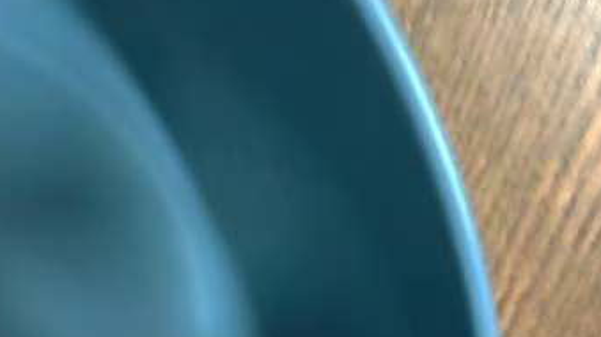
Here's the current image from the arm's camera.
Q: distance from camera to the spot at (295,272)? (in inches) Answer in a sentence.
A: The spot at (295,272) is at a depth of 3.4 in.
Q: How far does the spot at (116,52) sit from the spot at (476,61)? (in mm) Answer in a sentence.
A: The spot at (476,61) and the spot at (116,52) sit about 58 mm from each other.
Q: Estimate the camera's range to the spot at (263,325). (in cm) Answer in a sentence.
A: The camera is separated from the spot at (263,325) by 9.3 cm.
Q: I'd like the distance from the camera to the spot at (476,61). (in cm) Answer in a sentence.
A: From the lens, the spot at (476,61) is about 9.6 cm away.
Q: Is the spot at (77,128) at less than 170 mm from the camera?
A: yes
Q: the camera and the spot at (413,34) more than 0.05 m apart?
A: yes
